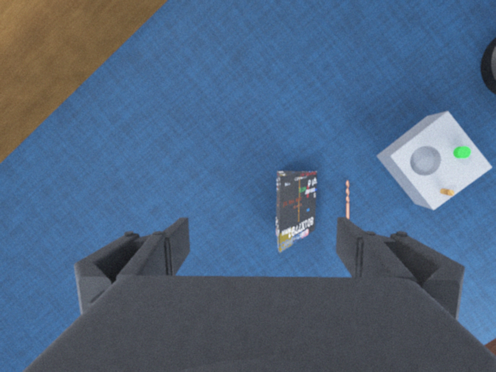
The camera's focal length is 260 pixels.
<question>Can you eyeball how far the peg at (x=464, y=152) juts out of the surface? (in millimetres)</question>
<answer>8</answer>
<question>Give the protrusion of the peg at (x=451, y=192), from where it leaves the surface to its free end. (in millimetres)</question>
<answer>15</answer>
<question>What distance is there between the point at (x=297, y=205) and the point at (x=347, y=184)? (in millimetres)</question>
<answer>96</answer>
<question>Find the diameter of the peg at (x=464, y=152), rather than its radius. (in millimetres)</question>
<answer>15</answer>
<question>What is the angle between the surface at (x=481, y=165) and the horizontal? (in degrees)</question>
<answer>0</answer>
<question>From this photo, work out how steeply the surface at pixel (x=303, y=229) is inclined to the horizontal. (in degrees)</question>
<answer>60</answer>
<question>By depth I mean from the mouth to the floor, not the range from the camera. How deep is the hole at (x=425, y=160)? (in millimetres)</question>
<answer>15</answer>
